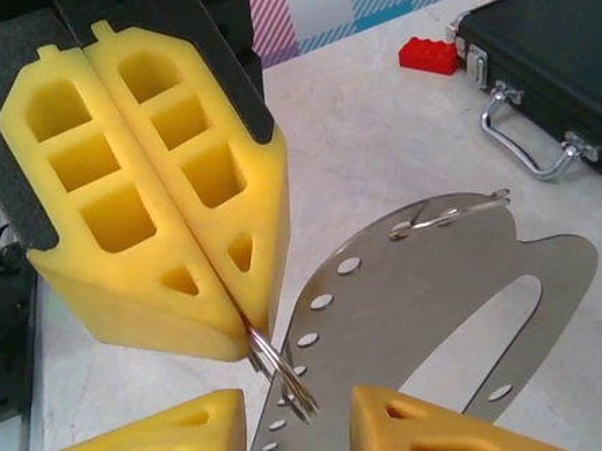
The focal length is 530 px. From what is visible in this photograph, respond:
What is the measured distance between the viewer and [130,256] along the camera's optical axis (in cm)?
8.8

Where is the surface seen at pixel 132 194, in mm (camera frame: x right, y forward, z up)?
(-30, 93, 5)

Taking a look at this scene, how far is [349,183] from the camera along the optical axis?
0.502m

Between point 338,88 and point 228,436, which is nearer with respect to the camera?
point 228,436

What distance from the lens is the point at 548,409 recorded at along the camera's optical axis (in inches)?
12.94

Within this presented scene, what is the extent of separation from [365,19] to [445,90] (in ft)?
0.790

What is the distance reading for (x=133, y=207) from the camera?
9.4 centimetres

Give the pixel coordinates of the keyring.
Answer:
(288, 375)

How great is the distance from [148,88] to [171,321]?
0.046m

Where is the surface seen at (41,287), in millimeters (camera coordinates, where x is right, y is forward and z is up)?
(-247, 500, -59)

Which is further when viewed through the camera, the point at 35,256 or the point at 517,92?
the point at 517,92

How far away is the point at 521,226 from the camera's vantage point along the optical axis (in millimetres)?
427

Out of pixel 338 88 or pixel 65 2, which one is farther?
pixel 338 88

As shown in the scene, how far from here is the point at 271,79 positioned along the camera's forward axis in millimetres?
659

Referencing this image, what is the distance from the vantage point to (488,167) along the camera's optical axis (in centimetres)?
47.6

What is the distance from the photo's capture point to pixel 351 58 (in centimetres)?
64.9
